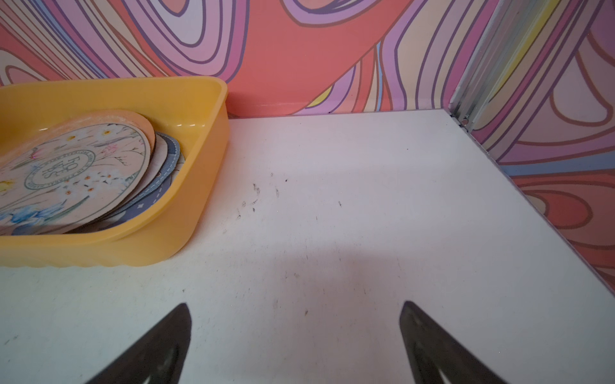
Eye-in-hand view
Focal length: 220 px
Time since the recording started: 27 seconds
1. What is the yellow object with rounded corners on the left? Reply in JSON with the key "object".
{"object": "plastic bin"}
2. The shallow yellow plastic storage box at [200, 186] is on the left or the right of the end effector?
Left
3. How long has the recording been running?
27 seconds
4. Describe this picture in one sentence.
A white, slightly marked tabletop holds a yellow bin of flat, round printed pieces, with a colorful swirling pattern on the walls behind it and two dark gripper fingers at the bottom edge.
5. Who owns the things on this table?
The photo doesn't show who owns them, so I can't tell.
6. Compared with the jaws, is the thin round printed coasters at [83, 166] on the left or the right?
Left
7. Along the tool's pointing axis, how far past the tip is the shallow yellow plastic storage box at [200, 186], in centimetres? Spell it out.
Thirteen centimetres
